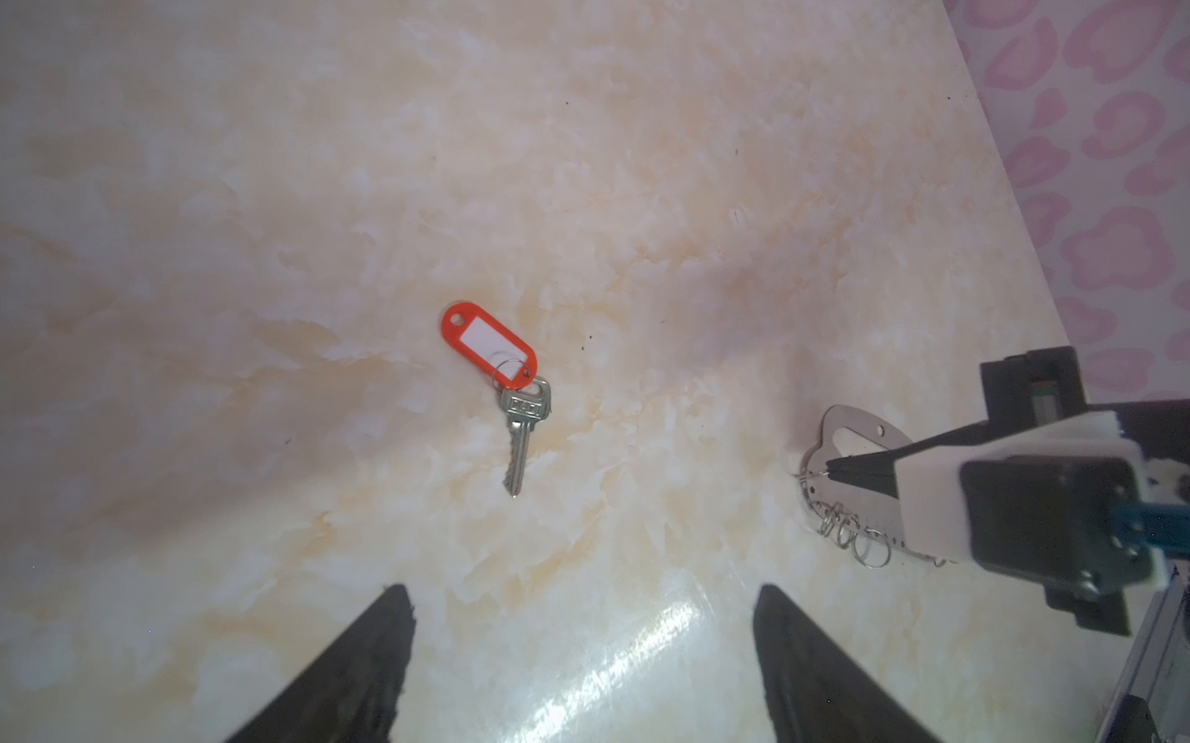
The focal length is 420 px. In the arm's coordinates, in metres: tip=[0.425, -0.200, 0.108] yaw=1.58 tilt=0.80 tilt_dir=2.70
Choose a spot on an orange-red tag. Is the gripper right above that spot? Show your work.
Orange-red tag: pixel (489, 345)
Where the gripper would land: (481, 547)
Offset right in the image ≈ -0.002 m
Offset up in the image ≈ 0.084 m
Image right, in the arm's axes = (cos(yaw), sin(yaw)) = (cos(1.58), sin(1.58)) = (-0.009, 1.000)
Image up, in the arm's axes = (-sin(yaw), cos(yaw)) = (-1.000, -0.009)
Move = offset right × image right + offset up × image up = -0.002 × (-0.009, 1.000) + 0.084 × (-1.000, -0.009) = (-0.084, -0.003) m
New position = tip + move = (0.425, -0.200) + (-0.084, -0.003) = (0.341, -0.203) m
Distance to move = √((-0.084)² + (-0.003)²) = 0.084 m
Lined up (within 0.02 m)? 0.084 ≥ 0.02, so no
